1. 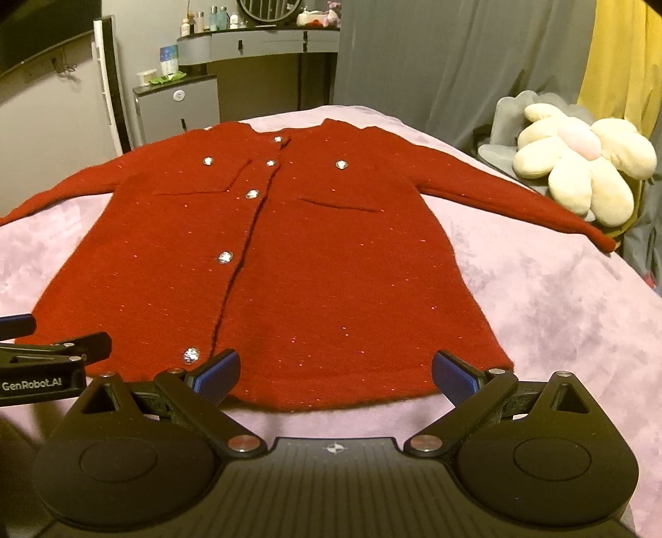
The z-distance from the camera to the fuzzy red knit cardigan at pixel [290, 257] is 31cm.
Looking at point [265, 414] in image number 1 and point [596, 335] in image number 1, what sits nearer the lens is point [265, 414] in image number 1.
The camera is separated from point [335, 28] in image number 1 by 142cm.
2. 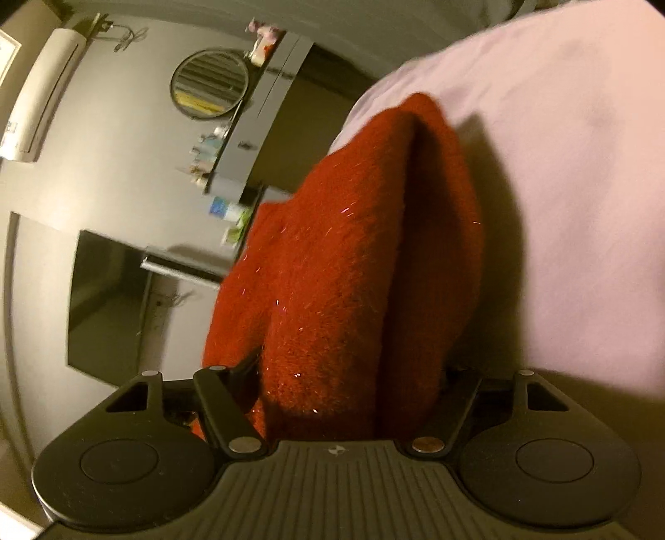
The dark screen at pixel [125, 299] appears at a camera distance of 155cm.
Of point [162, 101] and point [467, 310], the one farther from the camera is point [162, 101].
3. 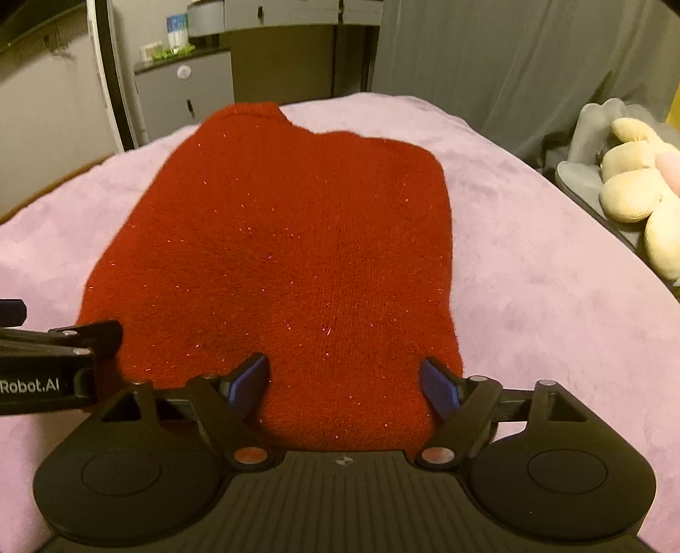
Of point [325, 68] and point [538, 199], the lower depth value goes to point [538, 199].
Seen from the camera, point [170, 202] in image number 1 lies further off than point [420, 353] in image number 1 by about 12cm.
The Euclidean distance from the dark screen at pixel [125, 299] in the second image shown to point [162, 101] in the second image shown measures 118cm.
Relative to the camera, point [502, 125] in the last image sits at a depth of 95cm.
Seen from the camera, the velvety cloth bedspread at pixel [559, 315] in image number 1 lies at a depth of 28cm.
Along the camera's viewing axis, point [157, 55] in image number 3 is 94cm out.
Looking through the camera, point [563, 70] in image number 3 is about 65cm away.
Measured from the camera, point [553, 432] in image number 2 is 5cm away.
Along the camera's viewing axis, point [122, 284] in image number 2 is 153cm out.
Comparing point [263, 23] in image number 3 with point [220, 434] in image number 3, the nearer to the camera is point [220, 434] in image number 3.
